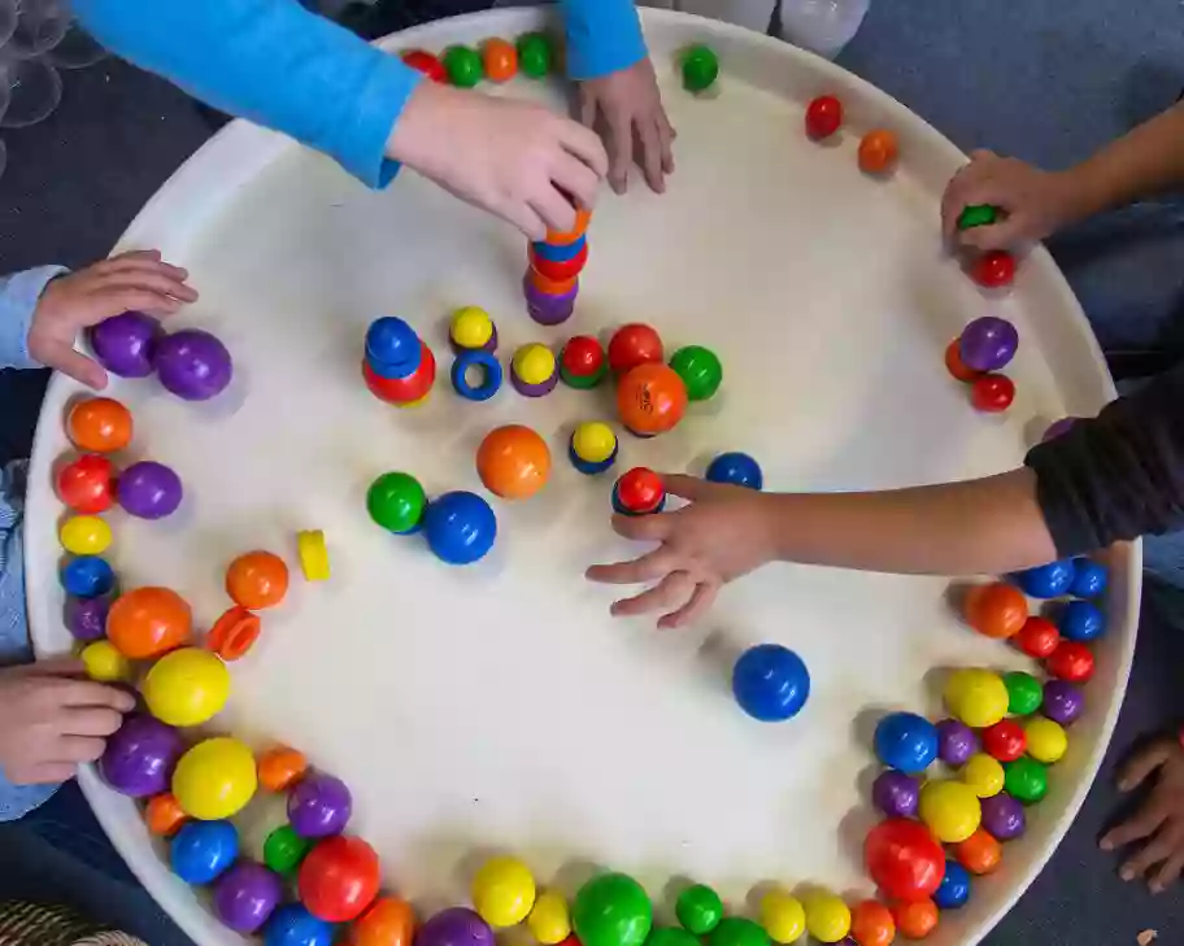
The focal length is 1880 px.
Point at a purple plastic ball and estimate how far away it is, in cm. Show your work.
Location: (140, 757)
Edges: (114, 789), (166, 724)
Span in the image = sqrt((166 - 114)^2 + (789 - 724)^2) = 83 px
True span: about 5.9 cm
Depth = focal length * true span / span in the image = 1880 * 5.9 / 83 = 133.6 cm
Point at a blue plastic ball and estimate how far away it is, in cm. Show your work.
Location: (770, 683)
Edges: (744, 652), (796, 714)
Span in the image = sqrt((796 - 744)^2 + (714 - 652)^2) = 81 px
True span: about 5.9 cm
Depth = focal length * true span / span in the image = 1880 * 5.9 / 81 = 136.9 cm
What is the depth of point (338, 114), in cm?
120.4
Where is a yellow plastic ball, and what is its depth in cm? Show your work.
Location: (186, 687)
Edges: (144, 701), (229, 672)
Span in the image = sqrt((229 - 144)^2 + (701 - 672)^2) = 90 px
True span: about 6.3 cm
Depth = focal length * true span / span in the image = 1880 * 6.3 / 90 = 131.6 cm
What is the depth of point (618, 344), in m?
1.445
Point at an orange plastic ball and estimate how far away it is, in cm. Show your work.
Location: (148, 623)
Edges: (107, 631), (192, 614)
Span in the image = sqrt((192 - 107)^2 + (631 - 614)^2) = 87 px
True span: about 6.2 cm
Depth = focal length * true span / span in the image = 1880 * 6.2 / 87 = 134.0 cm
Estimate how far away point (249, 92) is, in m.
1.207
